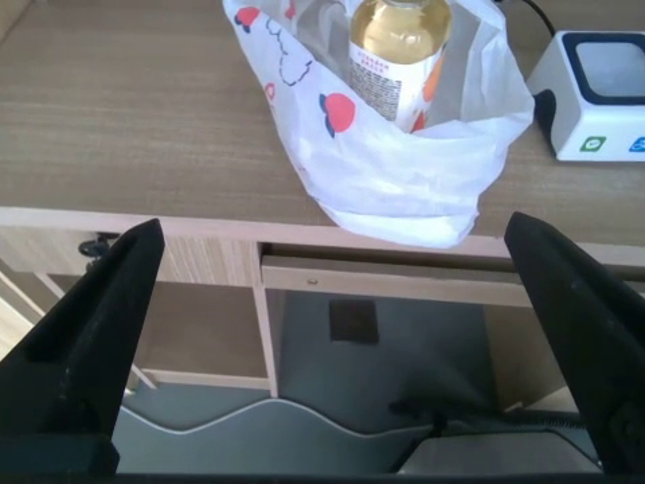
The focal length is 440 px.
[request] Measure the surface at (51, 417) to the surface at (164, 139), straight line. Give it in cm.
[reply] 38.5
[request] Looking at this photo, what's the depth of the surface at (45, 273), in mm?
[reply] 515
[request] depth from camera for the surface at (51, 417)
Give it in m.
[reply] 0.066
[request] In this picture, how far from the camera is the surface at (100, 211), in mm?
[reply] 361
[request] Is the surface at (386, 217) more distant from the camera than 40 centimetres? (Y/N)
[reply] N
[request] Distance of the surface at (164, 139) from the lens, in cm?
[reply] 41.3
